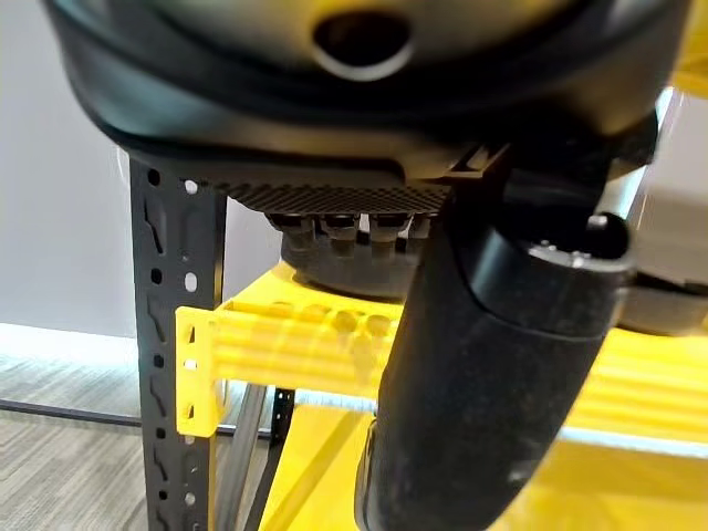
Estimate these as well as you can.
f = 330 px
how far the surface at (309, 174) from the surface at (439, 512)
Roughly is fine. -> 8 centimetres.
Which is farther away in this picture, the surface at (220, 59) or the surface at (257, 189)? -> The surface at (257, 189).
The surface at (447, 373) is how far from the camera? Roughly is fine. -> 7 centimetres.
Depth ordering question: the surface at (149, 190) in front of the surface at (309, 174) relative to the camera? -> No.
